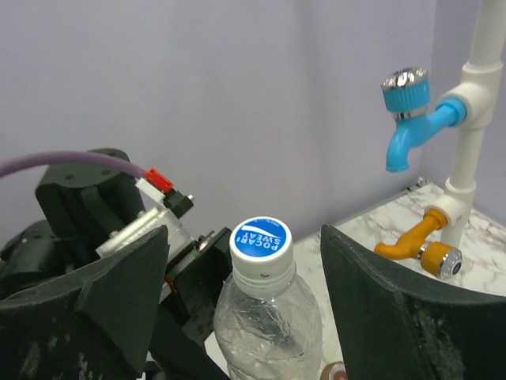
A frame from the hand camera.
<question>Fingertip proximity: the cap at (261,241) or the orange tap at (406,248)?</question>
<answer>the cap</answer>
<question>Q: lateral offset of the white pipe at (489,37) from the end effector's fingertips. Answer in centimeters. Round it.</question>
<answer>22 centimetres to the right</answer>
<question>How far is it, along the gripper's heading, from the fingertips to the white pipe at (489,37), in centimeters? Round it.</question>
<answer>roughly 20 centimetres</answer>
